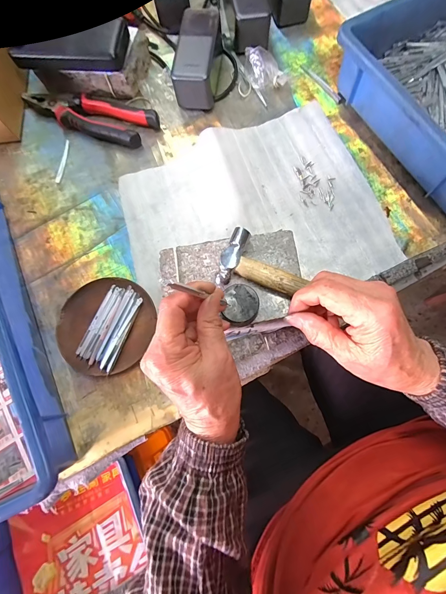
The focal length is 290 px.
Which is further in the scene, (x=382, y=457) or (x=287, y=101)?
(x=287, y=101)

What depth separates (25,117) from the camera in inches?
18.34

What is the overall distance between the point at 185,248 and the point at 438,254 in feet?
0.996

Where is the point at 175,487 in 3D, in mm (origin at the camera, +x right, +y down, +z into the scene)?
(-34, 139, 214)

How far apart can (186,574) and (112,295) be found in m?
0.278

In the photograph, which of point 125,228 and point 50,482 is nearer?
point 50,482

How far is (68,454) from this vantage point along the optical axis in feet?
1.046

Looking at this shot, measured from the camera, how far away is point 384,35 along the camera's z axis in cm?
40.3

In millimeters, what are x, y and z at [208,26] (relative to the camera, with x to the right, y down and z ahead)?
(-19, -381, 420)

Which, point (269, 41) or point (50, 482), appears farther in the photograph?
point (269, 41)

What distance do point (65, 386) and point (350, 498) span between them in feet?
1.081

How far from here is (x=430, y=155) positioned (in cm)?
33.8

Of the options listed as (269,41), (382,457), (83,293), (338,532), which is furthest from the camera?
(269,41)

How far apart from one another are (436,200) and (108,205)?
436 millimetres

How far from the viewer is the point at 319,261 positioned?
1.203ft

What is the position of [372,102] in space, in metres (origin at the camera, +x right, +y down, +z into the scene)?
(0.200, -0.260, 0.387)

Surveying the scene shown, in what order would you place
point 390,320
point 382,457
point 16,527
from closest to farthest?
point 390,320 < point 382,457 < point 16,527

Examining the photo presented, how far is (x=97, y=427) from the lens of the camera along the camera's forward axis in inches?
13.27

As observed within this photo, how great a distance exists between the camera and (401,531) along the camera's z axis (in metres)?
0.207

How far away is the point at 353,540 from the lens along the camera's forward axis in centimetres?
23.0

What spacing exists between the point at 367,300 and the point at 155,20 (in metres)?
0.563

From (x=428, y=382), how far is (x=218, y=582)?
8.66 inches

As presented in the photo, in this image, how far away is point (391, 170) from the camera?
39.9 centimetres
